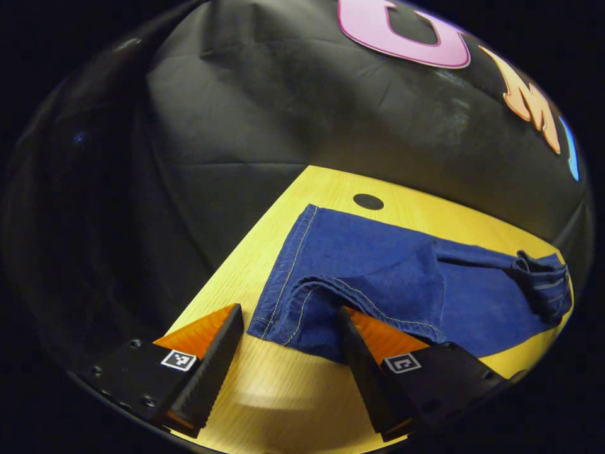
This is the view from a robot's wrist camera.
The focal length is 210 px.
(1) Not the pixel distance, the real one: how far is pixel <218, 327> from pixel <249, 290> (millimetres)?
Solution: 74 millimetres.
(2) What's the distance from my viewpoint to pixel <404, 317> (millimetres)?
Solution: 134 millimetres.
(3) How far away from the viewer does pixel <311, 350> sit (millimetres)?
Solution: 120 millimetres.
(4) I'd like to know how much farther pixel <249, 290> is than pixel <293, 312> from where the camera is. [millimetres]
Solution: 38 millimetres.
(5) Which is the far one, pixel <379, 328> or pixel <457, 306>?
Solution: Pixel <457, 306>.
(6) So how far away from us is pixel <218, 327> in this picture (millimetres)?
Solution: 98 millimetres.
